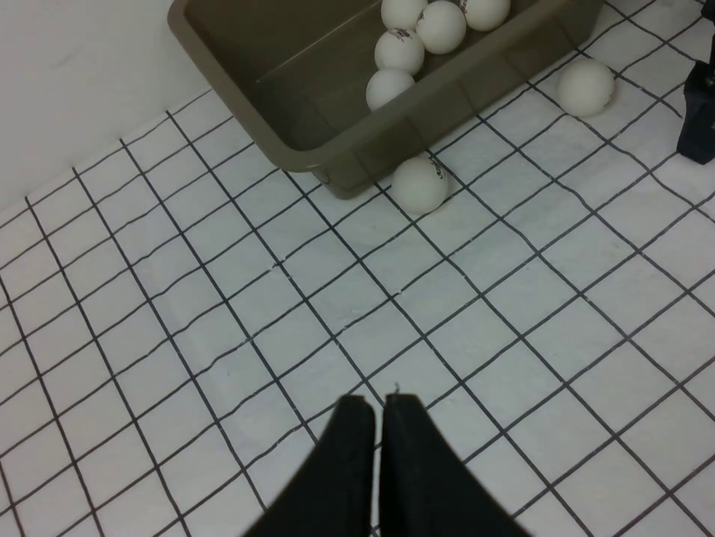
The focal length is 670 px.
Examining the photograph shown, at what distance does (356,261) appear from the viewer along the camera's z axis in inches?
18.84

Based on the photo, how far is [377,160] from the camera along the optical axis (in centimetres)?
47.3

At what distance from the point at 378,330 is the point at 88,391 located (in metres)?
0.21

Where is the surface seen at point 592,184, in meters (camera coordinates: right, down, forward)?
(0.161, -0.058, 0.463)

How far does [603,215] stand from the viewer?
44.9 cm

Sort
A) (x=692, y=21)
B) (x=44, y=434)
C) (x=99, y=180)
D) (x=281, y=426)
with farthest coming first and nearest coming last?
1. (x=99, y=180)
2. (x=692, y=21)
3. (x=44, y=434)
4. (x=281, y=426)

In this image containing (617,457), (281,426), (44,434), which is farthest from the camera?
(44,434)

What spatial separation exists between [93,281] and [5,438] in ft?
0.42

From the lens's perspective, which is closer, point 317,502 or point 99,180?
point 317,502

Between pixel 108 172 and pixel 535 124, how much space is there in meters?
0.36

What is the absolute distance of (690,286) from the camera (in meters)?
0.41

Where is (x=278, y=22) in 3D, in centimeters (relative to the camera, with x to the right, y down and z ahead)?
(-6.5, -20.3, 55.9)

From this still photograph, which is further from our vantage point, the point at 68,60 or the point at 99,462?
the point at 68,60

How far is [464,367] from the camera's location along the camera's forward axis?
1.376ft

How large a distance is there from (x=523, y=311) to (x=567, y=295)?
2.9 cm

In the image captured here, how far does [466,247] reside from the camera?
461mm

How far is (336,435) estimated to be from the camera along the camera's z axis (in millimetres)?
97

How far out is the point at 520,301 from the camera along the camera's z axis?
0.43m

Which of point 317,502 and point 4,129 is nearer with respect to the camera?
point 317,502

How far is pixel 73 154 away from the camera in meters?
0.59

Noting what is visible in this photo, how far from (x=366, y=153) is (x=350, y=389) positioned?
0.519 feet

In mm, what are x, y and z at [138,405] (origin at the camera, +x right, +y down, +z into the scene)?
(-150, 94, 462)

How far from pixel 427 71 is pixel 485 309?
211 mm
